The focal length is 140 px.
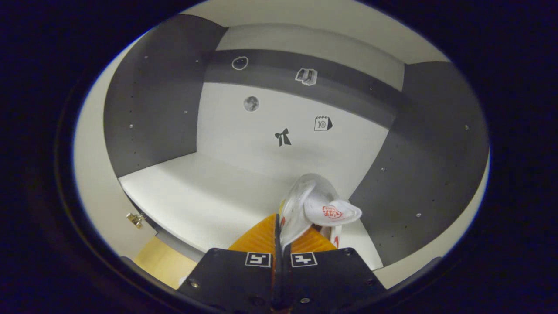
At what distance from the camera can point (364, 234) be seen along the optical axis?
0.20 m

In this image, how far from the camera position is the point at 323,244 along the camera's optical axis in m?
0.09

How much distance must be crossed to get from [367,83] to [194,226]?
431 mm

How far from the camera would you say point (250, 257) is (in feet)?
0.21

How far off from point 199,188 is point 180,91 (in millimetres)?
249

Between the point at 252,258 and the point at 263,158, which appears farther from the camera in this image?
the point at 263,158

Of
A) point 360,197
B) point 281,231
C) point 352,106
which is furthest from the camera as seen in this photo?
point 360,197

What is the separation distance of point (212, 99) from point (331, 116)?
0.30 metres

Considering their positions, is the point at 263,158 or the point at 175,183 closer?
the point at 175,183

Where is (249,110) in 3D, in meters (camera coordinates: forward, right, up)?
(0.300, -0.070, 0.130)

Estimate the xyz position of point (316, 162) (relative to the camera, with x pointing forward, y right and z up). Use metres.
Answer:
(0.325, 0.087, -0.005)

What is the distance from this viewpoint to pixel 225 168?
1.118ft

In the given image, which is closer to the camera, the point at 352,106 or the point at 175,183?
the point at 175,183

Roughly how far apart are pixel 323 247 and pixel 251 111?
31.2cm

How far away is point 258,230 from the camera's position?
109mm

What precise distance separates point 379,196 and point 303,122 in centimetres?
24.1

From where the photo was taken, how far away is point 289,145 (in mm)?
320

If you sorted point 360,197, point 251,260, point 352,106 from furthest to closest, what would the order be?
point 360,197
point 352,106
point 251,260

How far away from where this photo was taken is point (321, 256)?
0.06 metres

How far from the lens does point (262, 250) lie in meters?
0.08

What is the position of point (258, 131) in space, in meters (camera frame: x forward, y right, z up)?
(0.318, -0.050, 0.077)

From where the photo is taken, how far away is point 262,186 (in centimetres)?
31.1

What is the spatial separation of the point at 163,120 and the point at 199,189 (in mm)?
188
